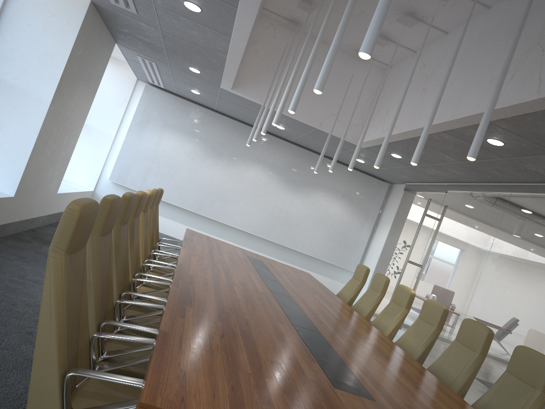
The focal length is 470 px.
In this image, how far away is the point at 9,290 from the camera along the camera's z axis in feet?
15.5

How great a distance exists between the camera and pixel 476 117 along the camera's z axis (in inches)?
209

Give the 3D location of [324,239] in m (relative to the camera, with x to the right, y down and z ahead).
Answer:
(1.35, 0.91, 12.13)

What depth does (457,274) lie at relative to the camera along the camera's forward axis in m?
8.18

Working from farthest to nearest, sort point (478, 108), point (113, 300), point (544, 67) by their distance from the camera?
point (478, 108) > point (544, 67) > point (113, 300)

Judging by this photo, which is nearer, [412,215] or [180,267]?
[180,267]

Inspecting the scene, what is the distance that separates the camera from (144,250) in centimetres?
567

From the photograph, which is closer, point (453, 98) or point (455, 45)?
point (453, 98)

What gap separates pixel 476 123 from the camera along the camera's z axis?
18.0 feet

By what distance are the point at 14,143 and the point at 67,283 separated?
5050mm

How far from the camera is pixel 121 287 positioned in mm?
3790

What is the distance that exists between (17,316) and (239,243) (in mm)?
7916

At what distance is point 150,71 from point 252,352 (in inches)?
328

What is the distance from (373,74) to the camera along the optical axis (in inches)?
356

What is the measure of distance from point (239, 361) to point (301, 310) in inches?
85.5

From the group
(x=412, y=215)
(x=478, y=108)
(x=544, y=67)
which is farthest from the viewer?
(x=412, y=215)

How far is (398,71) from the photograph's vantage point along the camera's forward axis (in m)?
8.29

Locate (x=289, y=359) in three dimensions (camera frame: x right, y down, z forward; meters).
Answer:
(0.10, 0.93, 2.84)

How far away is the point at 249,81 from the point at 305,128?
1.60m

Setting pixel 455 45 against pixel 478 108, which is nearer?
pixel 478 108

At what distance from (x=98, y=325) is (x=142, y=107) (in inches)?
359

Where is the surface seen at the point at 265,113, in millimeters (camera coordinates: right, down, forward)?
(-105, -1435, 7421)

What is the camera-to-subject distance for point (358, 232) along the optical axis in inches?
483
